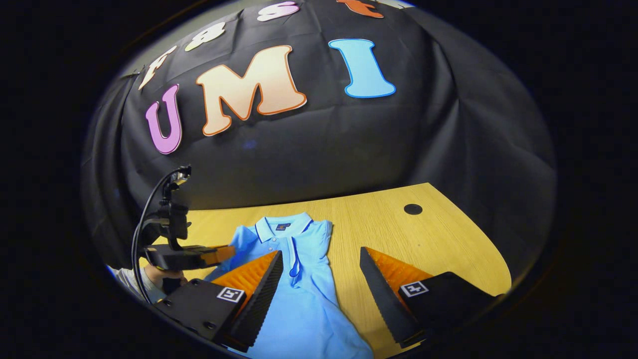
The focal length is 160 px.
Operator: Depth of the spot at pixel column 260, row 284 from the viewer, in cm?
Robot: 8.0 cm
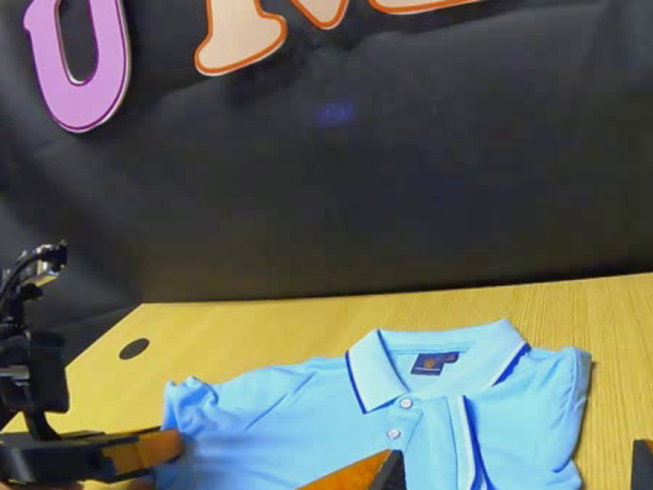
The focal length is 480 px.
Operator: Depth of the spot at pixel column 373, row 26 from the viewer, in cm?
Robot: 39.8 cm
